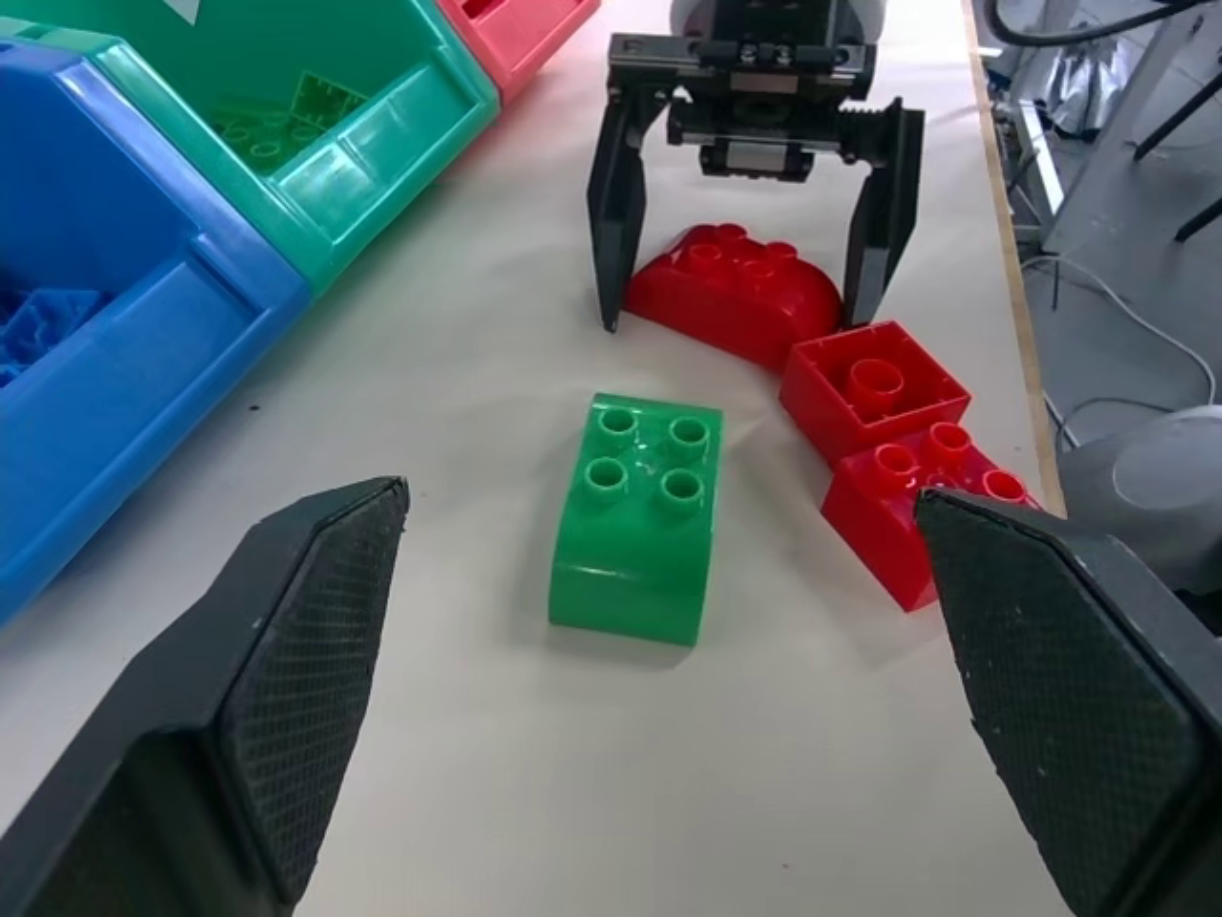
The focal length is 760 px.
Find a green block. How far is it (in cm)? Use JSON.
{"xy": [634, 545], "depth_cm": 15.7}
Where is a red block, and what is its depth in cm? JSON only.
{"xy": [728, 291], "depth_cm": 21.8}
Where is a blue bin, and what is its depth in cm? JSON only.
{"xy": [142, 295], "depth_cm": 16.2}
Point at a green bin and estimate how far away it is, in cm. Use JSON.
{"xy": [319, 109], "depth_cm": 26.4}
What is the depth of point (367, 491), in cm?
9.0
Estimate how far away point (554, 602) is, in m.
0.161
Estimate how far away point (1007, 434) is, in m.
0.207
